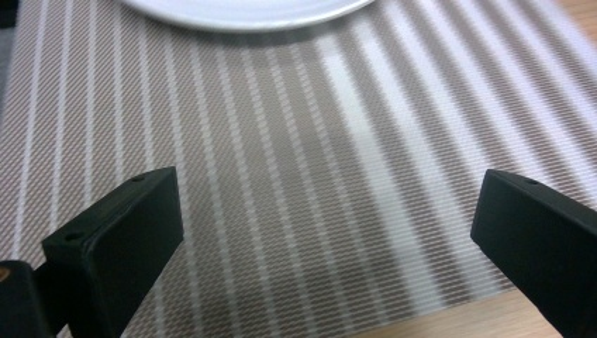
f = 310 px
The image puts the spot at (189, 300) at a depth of 4.3 in.
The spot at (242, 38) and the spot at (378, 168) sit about 3.9 in from each other.
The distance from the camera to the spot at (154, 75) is 6.0 in.
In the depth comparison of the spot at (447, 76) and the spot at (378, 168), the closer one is the spot at (378, 168).
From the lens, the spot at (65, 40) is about 6.3 in away.
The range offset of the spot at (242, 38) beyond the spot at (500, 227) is 3.3 in.
